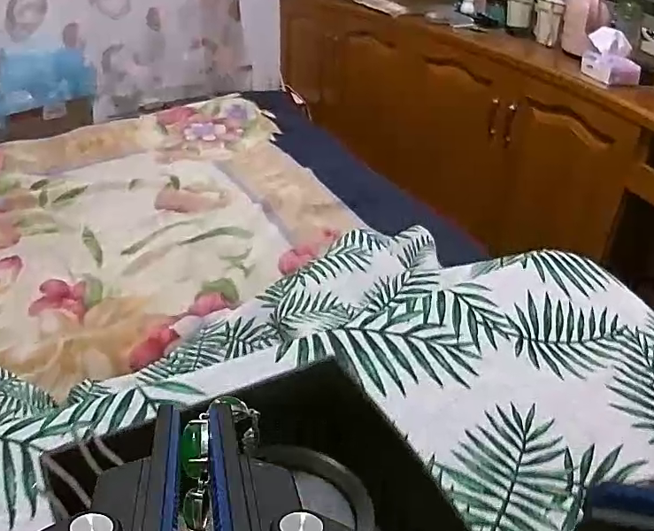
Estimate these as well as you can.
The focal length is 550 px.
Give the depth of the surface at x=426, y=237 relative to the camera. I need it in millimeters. 879 millimeters
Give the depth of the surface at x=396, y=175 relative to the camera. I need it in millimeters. 1819 millimeters
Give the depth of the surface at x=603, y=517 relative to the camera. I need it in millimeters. 142 millimeters
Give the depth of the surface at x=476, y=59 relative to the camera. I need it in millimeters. 1394 millimeters
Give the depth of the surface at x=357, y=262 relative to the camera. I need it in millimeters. 698 millimeters
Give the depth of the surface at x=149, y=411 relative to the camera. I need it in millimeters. 258 millimeters
